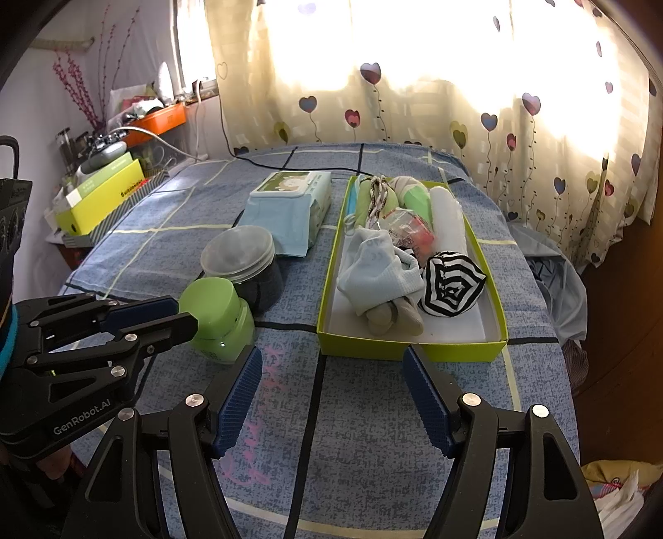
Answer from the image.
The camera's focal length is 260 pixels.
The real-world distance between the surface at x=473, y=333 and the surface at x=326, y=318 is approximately 13.4cm.
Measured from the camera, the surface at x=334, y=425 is 16.1cm away.
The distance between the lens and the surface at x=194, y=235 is 34.6cm.
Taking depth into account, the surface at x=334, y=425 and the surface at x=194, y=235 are 33.0cm apart.
